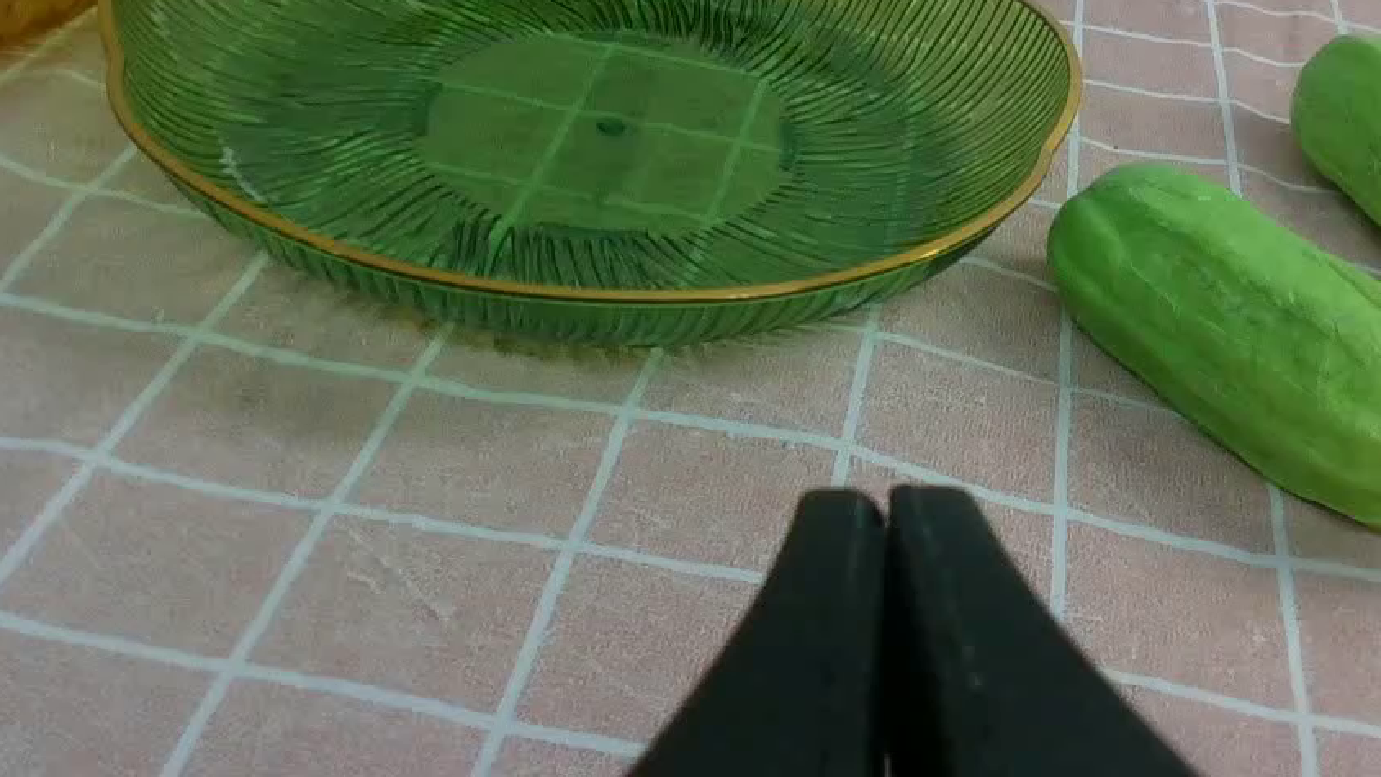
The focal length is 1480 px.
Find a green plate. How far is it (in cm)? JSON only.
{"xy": [545, 305], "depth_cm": 30.9}
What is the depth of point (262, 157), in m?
0.373
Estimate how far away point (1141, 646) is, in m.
0.297
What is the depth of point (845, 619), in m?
0.093
